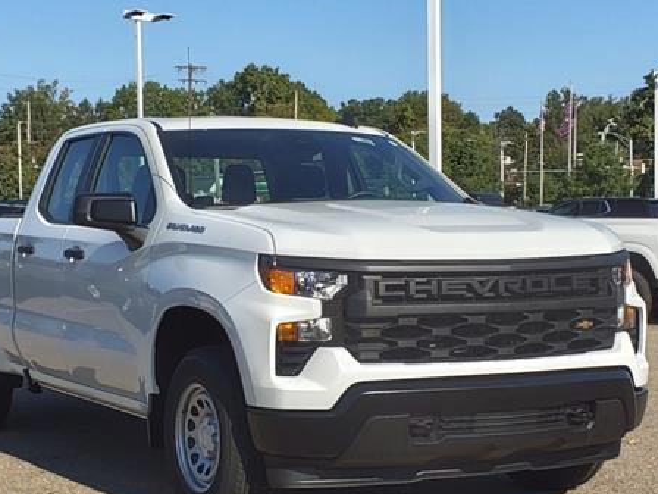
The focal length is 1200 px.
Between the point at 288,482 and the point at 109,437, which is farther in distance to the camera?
the point at 109,437

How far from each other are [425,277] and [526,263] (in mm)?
480

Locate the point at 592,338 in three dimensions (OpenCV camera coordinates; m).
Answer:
(1.20, 0.42, 5.48)

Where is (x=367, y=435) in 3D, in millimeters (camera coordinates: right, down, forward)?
(162, 785, 4978)

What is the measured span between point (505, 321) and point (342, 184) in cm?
172

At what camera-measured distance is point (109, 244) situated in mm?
6400

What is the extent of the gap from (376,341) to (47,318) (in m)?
2.76

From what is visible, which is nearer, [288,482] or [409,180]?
[288,482]

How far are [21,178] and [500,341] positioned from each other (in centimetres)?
7522

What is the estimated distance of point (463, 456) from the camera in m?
5.13

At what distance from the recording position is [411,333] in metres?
5.09

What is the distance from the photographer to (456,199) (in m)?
6.77

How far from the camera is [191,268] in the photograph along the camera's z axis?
5.61 metres

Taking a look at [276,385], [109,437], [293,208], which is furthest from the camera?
[109,437]

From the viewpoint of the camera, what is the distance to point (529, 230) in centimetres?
547

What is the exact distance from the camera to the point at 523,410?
522 cm

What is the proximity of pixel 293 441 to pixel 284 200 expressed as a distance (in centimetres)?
165

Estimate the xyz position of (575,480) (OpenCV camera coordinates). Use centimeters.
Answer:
(127, 121, 623)

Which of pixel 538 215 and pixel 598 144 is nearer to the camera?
pixel 538 215

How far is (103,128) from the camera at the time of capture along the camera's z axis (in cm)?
713

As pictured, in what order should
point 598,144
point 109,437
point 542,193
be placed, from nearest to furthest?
point 109,437 → point 598,144 → point 542,193

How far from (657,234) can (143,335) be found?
1112 cm

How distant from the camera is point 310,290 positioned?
5.06 metres
